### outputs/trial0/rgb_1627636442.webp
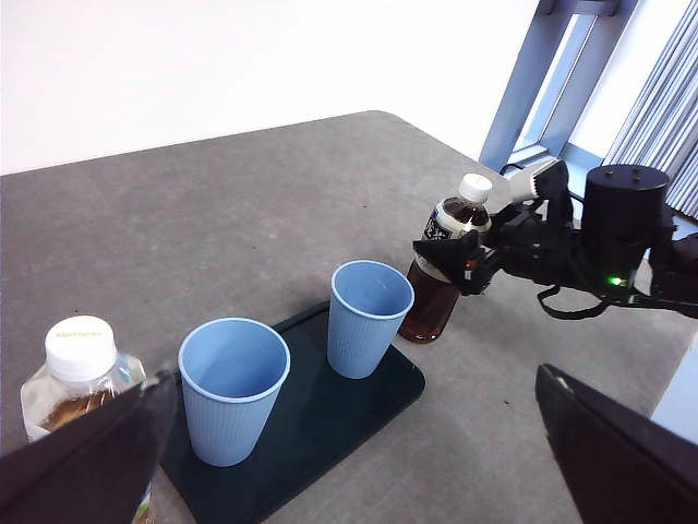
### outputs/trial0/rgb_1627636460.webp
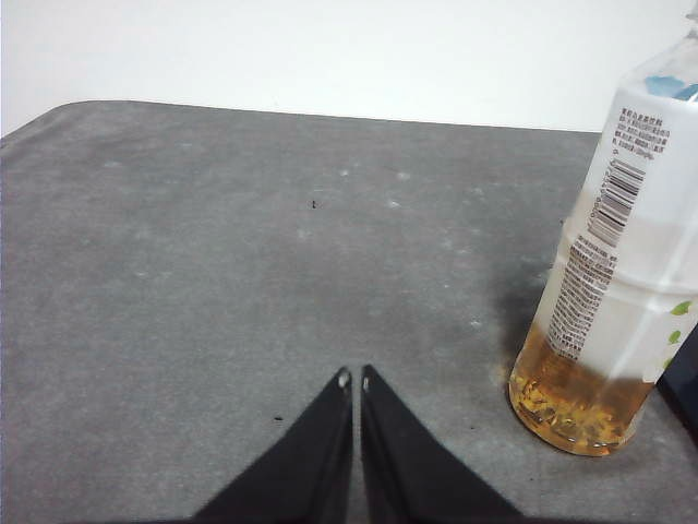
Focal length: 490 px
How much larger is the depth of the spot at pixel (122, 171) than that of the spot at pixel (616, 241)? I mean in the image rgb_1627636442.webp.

32.6 cm farther.

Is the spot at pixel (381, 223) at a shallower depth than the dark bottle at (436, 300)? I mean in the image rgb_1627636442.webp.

no

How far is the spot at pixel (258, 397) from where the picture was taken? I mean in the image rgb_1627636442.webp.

Maybe 36.0 cm.

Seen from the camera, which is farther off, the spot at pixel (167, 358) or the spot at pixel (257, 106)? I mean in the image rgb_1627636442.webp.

The spot at pixel (257, 106) is farther.

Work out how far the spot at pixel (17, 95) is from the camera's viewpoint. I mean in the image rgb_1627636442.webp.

62.7 cm.

